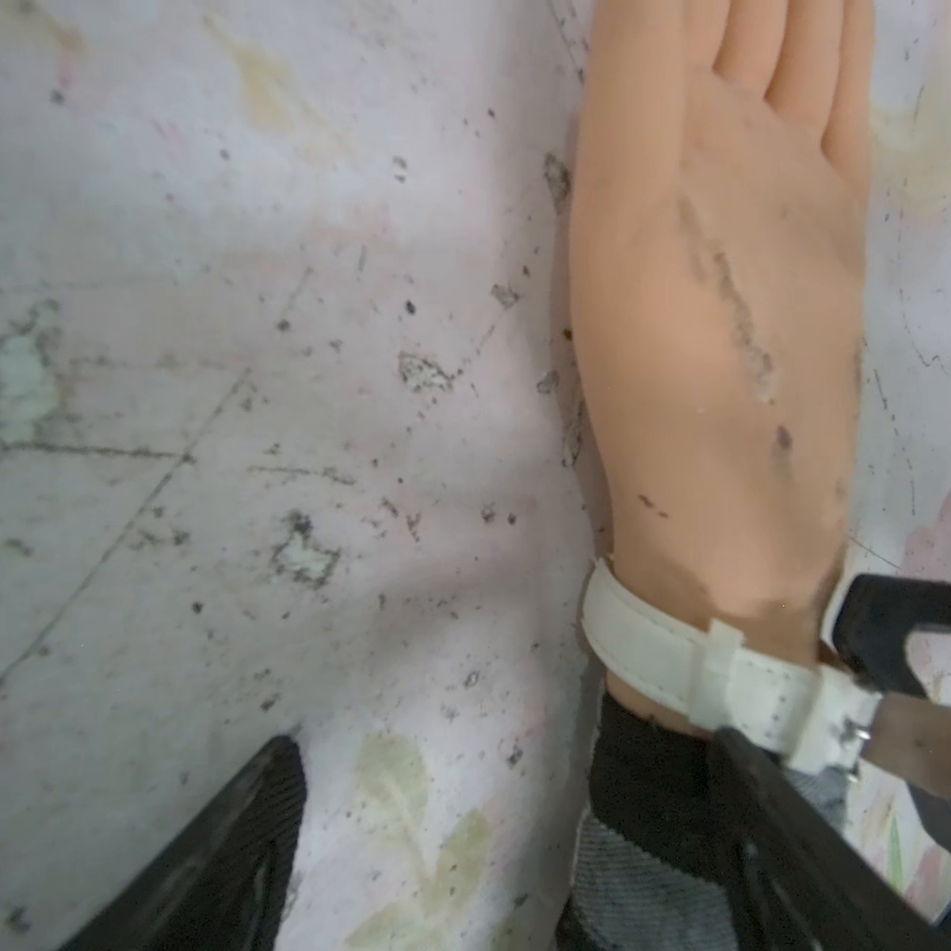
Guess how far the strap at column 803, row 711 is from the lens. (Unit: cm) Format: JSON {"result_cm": 10.0}
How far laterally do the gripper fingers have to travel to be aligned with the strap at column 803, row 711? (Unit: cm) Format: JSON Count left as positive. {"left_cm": -5.6}
